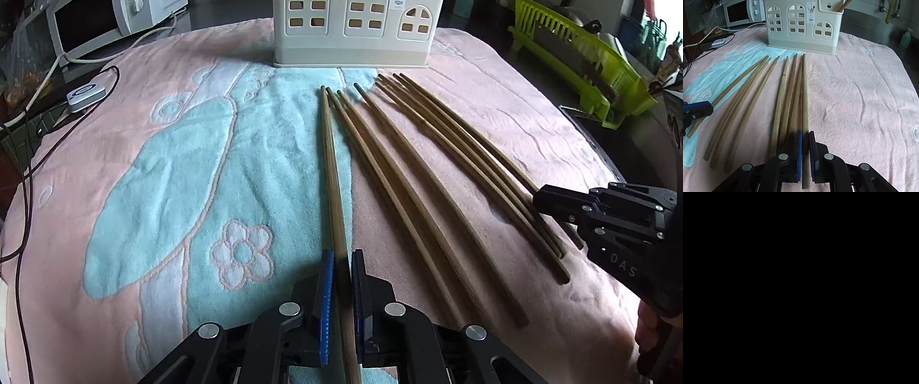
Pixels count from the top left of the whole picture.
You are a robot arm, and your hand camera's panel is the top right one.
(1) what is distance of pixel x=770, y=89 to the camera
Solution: I'd say 18.5 cm.
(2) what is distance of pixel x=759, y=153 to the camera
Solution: I'd say 11.5 cm.
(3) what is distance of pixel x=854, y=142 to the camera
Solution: I'd say 12.1 cm.
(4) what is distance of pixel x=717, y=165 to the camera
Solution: I'd say 9.9 cm.
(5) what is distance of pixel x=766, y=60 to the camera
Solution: I'd say 25.2 cm.
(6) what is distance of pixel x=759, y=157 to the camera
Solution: I'd say 11.2 cm.
